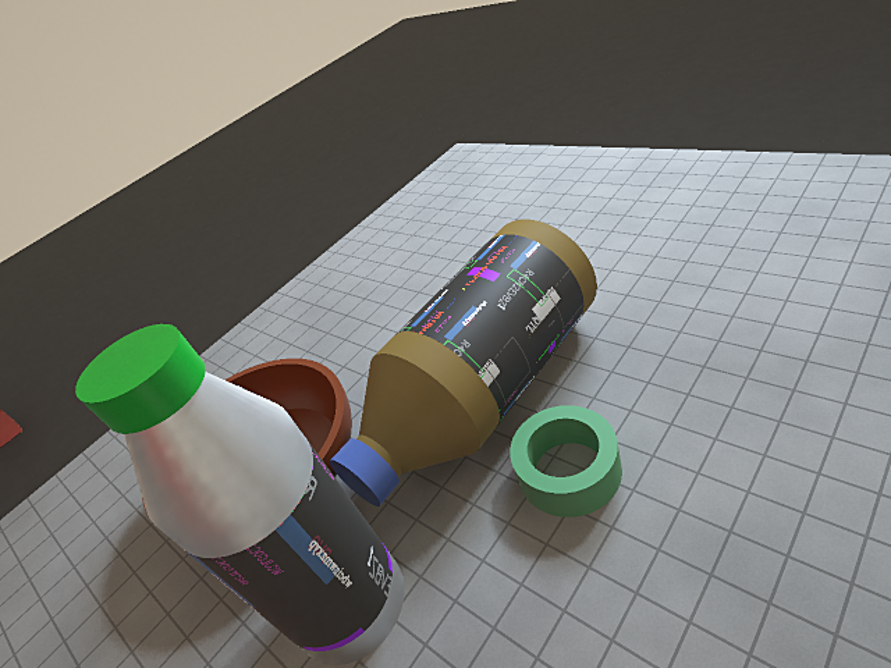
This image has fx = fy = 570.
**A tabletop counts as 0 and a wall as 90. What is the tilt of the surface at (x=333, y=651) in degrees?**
89

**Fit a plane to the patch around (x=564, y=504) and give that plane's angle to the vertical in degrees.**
0

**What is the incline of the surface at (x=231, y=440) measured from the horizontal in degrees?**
67

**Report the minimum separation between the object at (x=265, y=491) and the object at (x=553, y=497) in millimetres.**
65

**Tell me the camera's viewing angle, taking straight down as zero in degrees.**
52

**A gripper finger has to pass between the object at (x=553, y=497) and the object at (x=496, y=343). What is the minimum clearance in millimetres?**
10

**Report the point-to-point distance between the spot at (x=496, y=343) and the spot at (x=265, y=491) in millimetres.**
129

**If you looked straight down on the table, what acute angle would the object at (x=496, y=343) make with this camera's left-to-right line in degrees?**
51

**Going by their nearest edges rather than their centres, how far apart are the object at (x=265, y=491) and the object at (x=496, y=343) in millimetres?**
10

